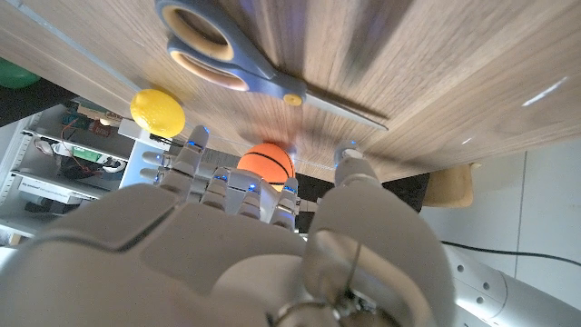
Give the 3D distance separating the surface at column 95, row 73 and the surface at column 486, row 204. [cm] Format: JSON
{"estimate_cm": 139.9}
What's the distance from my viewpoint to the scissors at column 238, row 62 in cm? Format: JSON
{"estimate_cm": 14.7}
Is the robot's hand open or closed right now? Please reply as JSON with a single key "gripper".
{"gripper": "open"}
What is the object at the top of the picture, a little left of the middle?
A pair of scissors
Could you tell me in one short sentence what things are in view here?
A robot hand is near a wooden surface with scissors, a yellow lemon and an orange ball with black lines, with shelves in the background.
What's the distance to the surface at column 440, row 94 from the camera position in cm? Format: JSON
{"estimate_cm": 13.5}
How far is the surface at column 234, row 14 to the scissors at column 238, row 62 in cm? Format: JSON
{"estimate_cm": 3.1}
